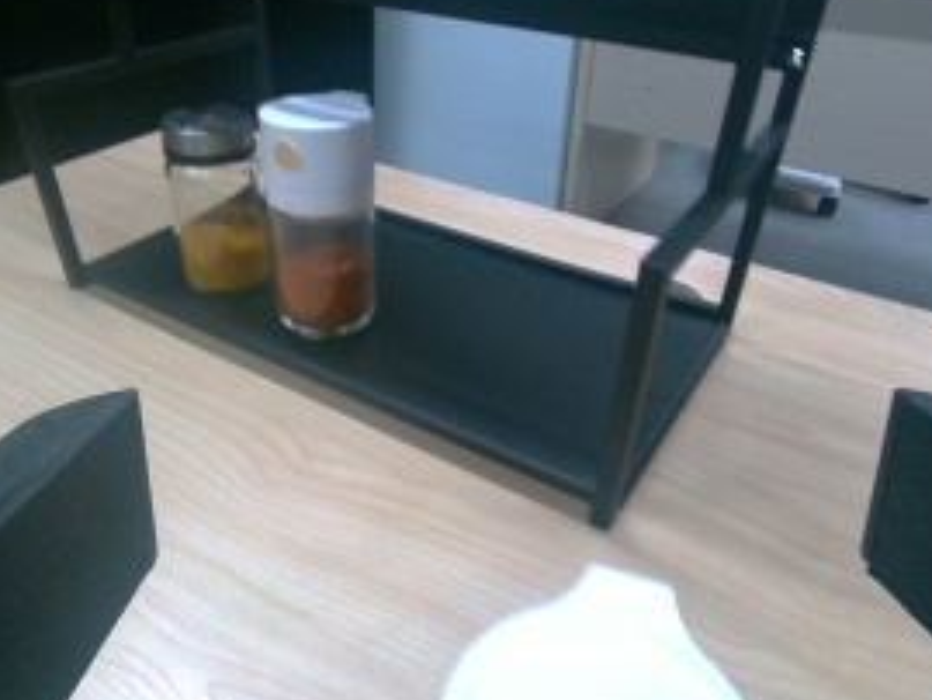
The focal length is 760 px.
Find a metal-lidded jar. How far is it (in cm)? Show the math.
Pixel: (220, 230)
Edge pixels: (204, 109), (229, 291)
Apparent size = sqrt((229 - 204)**2 + (291 - 109)**2) = 184 px
Physical size ~ 11.7 cm
Distance = focal length * physical size / apparent size = 760 * 11.7 / 184 = 48.3 cm
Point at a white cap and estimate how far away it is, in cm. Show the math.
Pixel: (313, 154)
Edge pixels: (315, 95), (315, 216)
Apparent size = 216 - 95 = 121 px
Physical size ~ 6.8 cm
Distance = focal length * physical size / apparent size = 760 * 6.8 / 121 = 42.7 cm
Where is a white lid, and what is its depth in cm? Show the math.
Pixel: (587, 694)
Edge pixels: (455, 672), (715, 672)
Apparent size = 715 - 455 = 260 px
Physical size ~ 5.0 cm
Distance = focal length * physical size / apparent size = 760 * 5.0 / 260 = 14.6 cm
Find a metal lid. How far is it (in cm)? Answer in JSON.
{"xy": [213, 129], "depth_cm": 46.0}
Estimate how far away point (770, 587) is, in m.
0.333
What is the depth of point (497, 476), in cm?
39.7
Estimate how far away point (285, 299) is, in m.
0.459
